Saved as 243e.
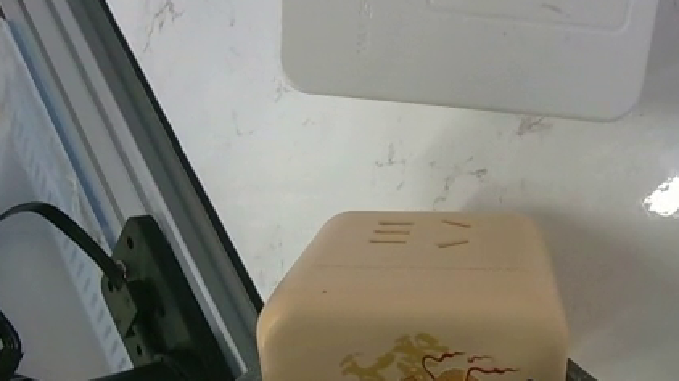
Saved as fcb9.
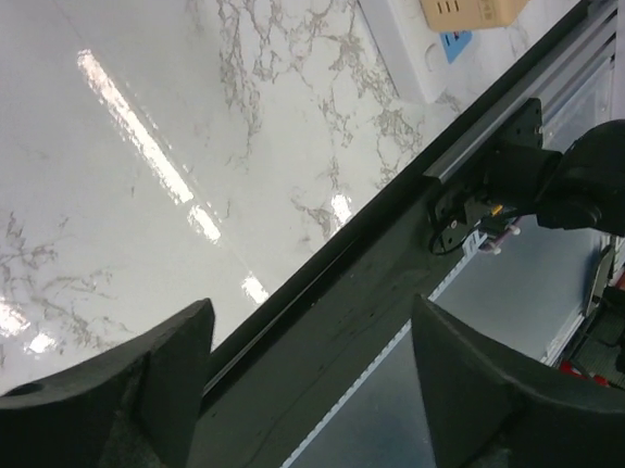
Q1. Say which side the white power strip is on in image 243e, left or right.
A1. right

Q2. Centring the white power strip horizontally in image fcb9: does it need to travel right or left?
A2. left

